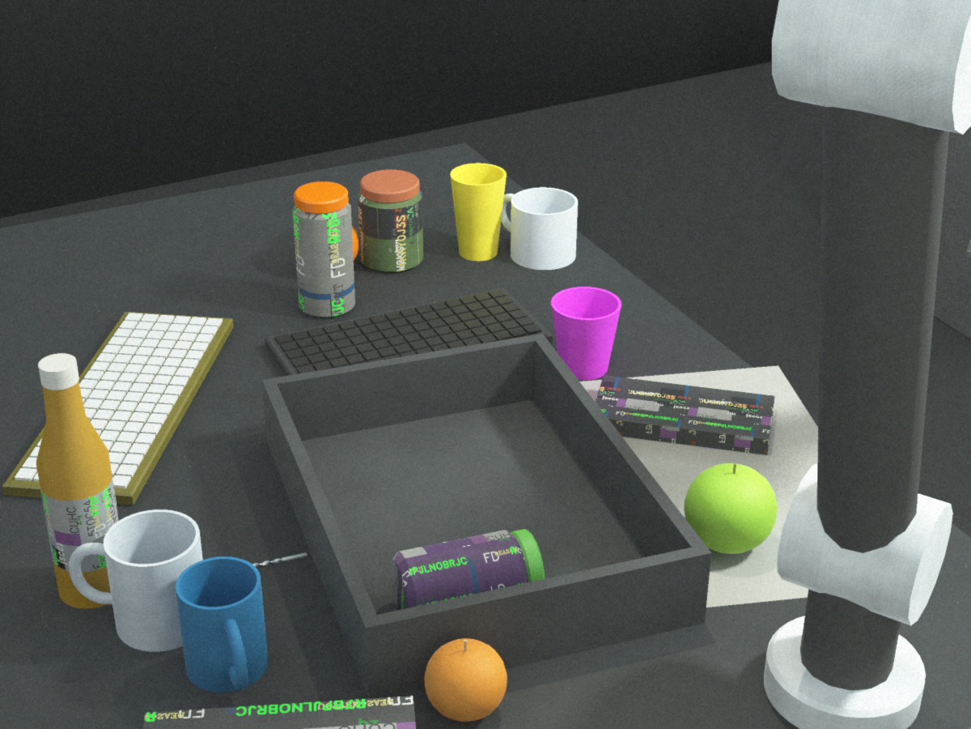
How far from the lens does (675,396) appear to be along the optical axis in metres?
1.59

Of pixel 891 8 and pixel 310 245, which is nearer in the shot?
pixel 891 8

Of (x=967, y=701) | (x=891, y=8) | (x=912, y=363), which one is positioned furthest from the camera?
(x=967, y=701)

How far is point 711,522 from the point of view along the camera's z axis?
135.1 cm

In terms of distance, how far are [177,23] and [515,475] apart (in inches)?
93.19

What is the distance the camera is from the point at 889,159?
0.87m

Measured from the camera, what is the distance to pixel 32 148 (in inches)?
137.97

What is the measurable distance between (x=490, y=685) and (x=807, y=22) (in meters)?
0.58

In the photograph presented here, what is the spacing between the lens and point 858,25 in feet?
2.67

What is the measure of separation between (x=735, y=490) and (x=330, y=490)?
393mm

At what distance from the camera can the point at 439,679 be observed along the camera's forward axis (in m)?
1.17

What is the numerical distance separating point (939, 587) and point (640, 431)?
1.130 ft

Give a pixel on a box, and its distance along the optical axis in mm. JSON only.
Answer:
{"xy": [688, 414], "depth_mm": 1560}

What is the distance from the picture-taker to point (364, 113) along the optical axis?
3.90 m

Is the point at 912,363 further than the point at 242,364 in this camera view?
No

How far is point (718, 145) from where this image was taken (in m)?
3.94

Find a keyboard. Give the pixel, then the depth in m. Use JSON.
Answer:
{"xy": [405, 332], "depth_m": 1.717}

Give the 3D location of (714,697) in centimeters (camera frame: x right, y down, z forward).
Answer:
(18.6, 27.0, 122.7)

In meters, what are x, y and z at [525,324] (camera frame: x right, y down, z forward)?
(0.046, -0.046, 1.734)
